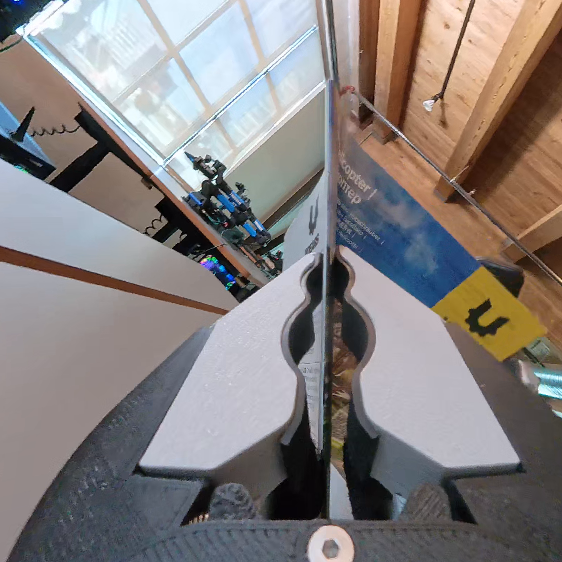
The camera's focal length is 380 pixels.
**Tell me the distance from the camera to the spot at pixel (213,230).**
2.25 m

**What's the camera depth reading for the spot at pixel (78,421)?**
0.21 m

**closer to camera: the spot at pixel (191,136) or the spot at pixel (232,329)?**
the spot at pixel (232,329)

**0.44 m — is the spot at pixel (55,443) closer than that to the camera?**
yes

**Given the spot at pixel (413,39) and the spot at pixel (210,20), return the one closer to the camera.**
the spot at pixel (210,20)

**Taking depth into account, what's the distance between the spot at pixel (191,136) and the spot at pixel (55,443)?**
4.00 m

